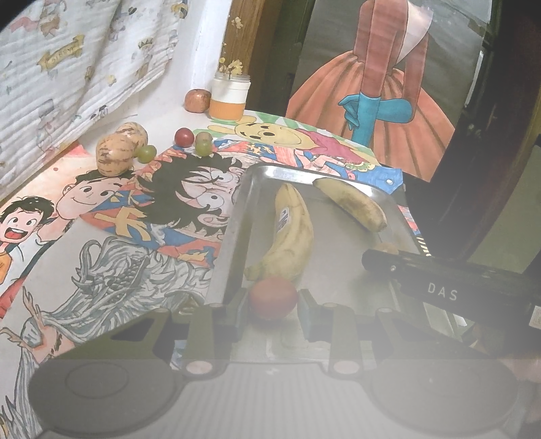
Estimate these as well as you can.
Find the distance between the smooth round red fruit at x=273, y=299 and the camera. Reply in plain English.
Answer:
Maybe 5.9 inches.
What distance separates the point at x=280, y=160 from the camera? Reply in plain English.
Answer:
Depth: 14.7 inches.
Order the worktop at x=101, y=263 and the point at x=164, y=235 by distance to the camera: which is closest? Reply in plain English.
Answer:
the worktop at x=101, y=263
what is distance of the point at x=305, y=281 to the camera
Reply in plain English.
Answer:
Roughly 8.0 inches.
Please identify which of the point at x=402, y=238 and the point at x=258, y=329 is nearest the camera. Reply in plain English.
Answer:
The point at x=258, y=329 is nearer.
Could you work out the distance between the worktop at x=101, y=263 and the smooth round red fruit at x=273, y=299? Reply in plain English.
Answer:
About 5.3 inches.
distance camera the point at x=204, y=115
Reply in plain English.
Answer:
It's 20.7 inches away.
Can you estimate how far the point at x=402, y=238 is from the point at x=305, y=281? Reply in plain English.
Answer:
5.7 inches or so.
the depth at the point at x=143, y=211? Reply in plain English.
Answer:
The point at x=143, y=211 sits about 8.9 inches away.
